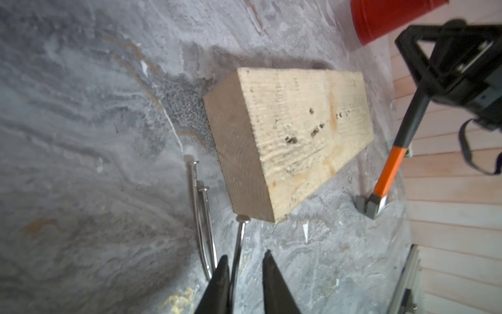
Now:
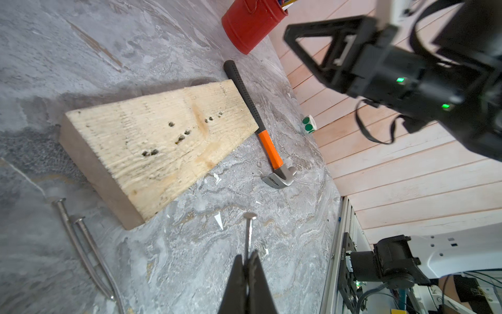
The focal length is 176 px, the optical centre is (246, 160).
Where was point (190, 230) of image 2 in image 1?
[282, 232]
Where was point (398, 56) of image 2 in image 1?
moved
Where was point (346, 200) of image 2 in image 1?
[415, 250]
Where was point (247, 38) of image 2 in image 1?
[377, 24]
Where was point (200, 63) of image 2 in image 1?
[324, 45]
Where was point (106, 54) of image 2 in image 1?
[252, 11]
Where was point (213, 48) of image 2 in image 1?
[337, 30]
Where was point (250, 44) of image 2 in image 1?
[376, 33]
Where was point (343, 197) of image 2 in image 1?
[412, 245]
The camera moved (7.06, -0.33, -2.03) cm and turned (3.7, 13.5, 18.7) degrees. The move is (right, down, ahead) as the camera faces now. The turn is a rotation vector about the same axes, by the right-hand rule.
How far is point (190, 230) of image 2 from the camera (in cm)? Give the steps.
Match in image 1: (282, 232)
Lens distortion: small
With the camera's turn undone = (282, 232) rotated by (-3.7, -13.5, -18.7) degrees = (264, 234)
Disparity in x = 264 - 190 = 74 px
Pixels from centre = 264 - 246 = 18 px
Depth = (focal length * move right - pixels from centre * move ahead) / disparity = (176 * 7.06 - 18 * (-2.03)) / 74 = (1242.56 - (-36.54)) / 74 = 1279.1 / 74 = 17.3 cm
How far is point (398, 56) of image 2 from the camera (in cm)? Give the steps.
Match in image 1: it moved, so can't triangulate
Depth ~ 17.9 cm
